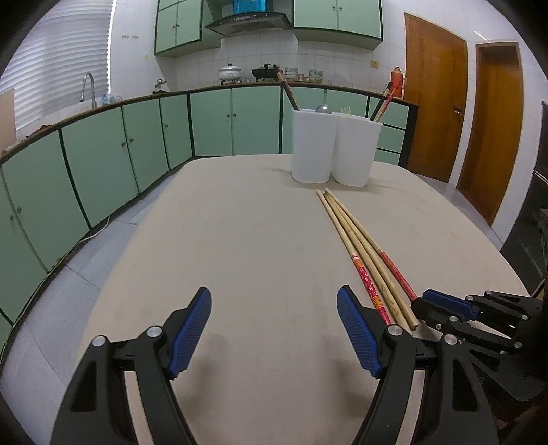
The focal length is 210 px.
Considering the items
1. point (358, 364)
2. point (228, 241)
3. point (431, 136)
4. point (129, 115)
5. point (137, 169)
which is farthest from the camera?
point (431, 136)

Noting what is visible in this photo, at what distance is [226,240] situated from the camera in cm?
22.5

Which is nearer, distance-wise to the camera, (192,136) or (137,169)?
(137,169)

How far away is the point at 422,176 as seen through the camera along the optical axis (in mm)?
1953

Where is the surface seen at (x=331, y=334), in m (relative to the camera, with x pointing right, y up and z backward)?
(0.043, -0.076, -0.140)

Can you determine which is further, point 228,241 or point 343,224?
point 343,224

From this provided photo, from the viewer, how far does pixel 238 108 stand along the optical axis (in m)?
1.639

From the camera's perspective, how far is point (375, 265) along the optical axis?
7.71 inches

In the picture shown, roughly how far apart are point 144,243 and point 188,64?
2.779m

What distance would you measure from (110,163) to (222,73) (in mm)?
1390

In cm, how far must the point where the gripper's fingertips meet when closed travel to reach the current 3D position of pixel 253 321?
4.1

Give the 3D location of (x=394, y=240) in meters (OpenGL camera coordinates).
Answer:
(0.150, -0.010, -0.230)

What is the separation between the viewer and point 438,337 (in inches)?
4.85

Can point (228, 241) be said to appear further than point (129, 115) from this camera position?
No

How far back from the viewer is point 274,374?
0.116 metres

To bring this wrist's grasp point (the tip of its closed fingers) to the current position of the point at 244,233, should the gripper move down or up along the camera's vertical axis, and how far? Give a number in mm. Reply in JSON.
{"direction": "up", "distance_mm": 34}

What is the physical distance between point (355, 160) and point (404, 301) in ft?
0.811

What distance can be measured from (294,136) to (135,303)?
31.3 cm

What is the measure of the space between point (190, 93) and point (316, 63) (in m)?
1.318

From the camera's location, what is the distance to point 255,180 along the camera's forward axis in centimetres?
35.3

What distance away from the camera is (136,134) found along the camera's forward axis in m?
1.150

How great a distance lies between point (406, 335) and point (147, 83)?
261.0cm

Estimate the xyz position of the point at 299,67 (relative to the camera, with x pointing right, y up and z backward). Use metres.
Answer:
(0.270, 1.726, -1.680)

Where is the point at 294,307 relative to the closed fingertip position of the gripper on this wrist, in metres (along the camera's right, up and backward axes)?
(0.017, -0.026, -0.030)

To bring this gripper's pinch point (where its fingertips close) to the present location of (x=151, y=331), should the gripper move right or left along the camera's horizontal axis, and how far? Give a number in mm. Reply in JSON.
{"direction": "left", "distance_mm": 50}

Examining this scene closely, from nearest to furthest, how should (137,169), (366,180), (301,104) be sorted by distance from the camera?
1. (366,180)
2. (137,169)
3. (301,104)

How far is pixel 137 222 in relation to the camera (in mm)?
1132
